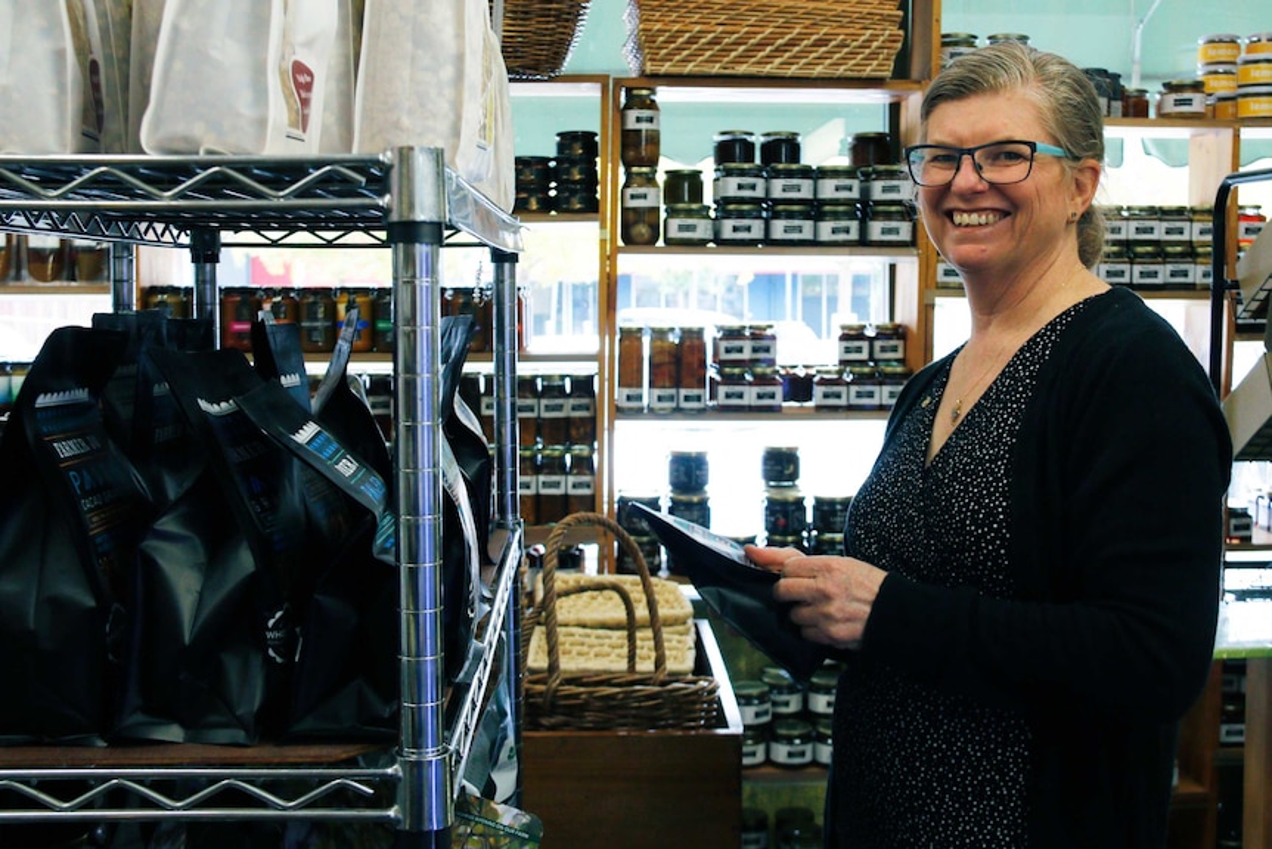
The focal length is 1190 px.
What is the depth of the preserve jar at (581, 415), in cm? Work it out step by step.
Endpoints: (581, 375), (581, 445)
Actual size: about 20.2 cm
Apparent size = 445 - 375 = 70 px
Depth = focal length * actual size / apparent size = 1190 * 20.2 / 70 = 343.4 cm
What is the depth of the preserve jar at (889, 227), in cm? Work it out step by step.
Endpoints: (863, 225), (915, 225)
Actual size: about 15.1 cm
Apparent size = 915 - 863 = 52 px
Depth = focal length * actual size / apparent size = 1190 * 15.1 / 52 = 345.6 cm
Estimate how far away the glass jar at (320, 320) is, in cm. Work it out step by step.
Endpoints: (316, 288), (319, 352)
Actual size: about 17.8 cm
Apparent size = sqrt((319 - 316)^2 + (352 - 288)^2) = 64 px
Depth = focal length * actual size / apparent size = 1190 * 17.8 / 64 = 331.0 cm
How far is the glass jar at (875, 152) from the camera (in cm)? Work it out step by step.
Endpoints: (848, 150), (895, 150)
Actual size: about 14.0 cm
Apparent size = 895 - 848 = 47 px
Depth = focal length * actual size / apparent size = 1190 * 14.0 / 47 = 354.5 cm
